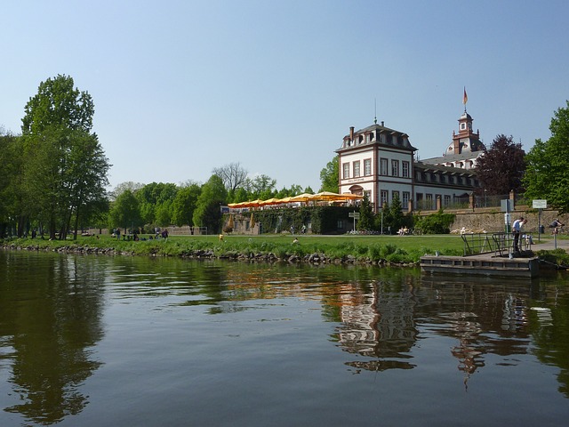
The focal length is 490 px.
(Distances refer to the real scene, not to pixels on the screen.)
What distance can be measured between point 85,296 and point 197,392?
436 inches

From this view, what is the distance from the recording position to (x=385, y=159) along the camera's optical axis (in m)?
71.2

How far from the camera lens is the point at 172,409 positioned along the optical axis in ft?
19.9

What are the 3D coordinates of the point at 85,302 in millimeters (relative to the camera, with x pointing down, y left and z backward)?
(2723, 6117, -15094)

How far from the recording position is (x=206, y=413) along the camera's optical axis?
19.5 feet

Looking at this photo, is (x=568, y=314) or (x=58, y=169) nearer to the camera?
(x=568, y=314)

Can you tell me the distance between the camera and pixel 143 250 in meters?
46.0

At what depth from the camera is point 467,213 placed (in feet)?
175

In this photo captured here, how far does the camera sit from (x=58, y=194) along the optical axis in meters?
56.6

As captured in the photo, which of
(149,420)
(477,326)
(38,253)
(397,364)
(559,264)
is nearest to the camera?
(149,420)

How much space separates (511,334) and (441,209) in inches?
1865

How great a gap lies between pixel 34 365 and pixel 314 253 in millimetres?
27669

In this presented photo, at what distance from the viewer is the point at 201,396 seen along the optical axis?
6547 millimetres

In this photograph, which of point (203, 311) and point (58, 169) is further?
point (58, 169)

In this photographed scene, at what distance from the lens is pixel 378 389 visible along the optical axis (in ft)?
22.3

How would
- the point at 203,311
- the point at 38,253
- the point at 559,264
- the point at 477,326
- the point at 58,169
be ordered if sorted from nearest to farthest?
the point at 477,326 < the point at 203,311 < the point at 559,264 < the point at 38,253 < the point at 58,169

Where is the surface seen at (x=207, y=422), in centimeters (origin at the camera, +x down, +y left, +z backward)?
(241, 89, -564)

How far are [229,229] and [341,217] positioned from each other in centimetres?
2075

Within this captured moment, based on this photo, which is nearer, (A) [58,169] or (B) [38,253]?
(B) [38,253]

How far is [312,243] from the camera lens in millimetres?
39469

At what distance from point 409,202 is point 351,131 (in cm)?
1927

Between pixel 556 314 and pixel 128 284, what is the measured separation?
1568cm

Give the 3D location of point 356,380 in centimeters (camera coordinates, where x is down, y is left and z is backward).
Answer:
(245, -106, -720)
